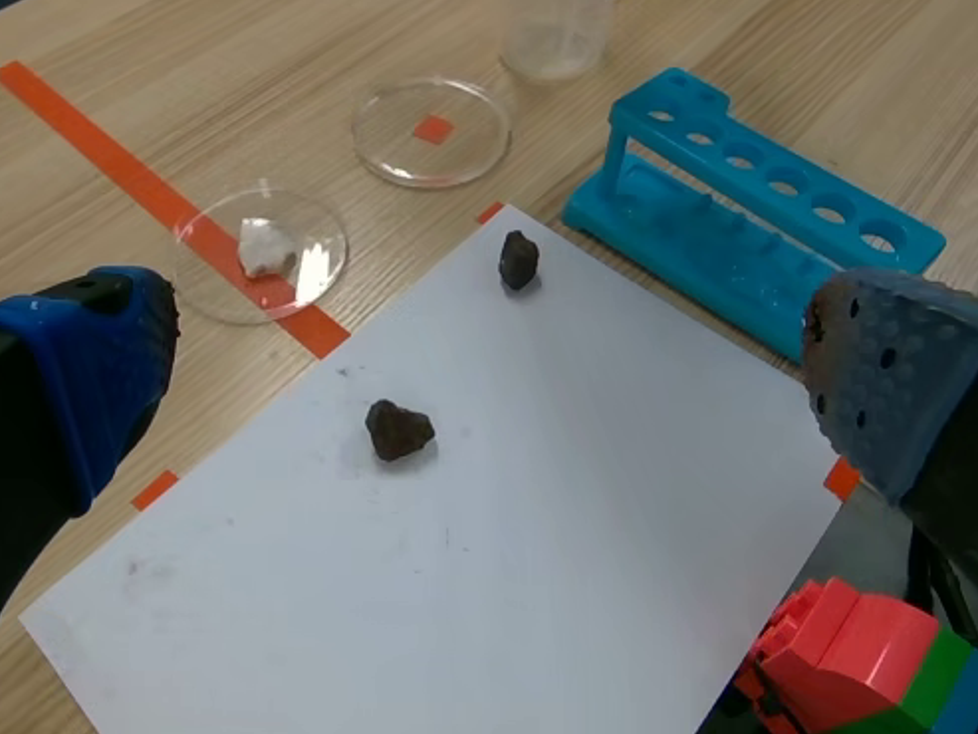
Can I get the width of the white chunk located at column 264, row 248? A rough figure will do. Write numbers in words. twenty-eight millimetres
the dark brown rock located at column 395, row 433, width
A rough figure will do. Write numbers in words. twenty-four millimetres
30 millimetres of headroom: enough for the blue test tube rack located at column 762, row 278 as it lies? no
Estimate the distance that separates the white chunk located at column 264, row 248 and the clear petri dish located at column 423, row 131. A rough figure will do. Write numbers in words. one hundred thirty millimetres
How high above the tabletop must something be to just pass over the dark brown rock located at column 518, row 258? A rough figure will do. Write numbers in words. twenty-seven millimetres
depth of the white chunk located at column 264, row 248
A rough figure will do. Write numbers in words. three hundred ninety-four millimetres
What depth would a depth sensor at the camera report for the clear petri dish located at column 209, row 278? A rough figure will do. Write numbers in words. three hundred ninety-eight millimetres
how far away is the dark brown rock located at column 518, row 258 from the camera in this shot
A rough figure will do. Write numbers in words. three hundred seventy-four millimetres
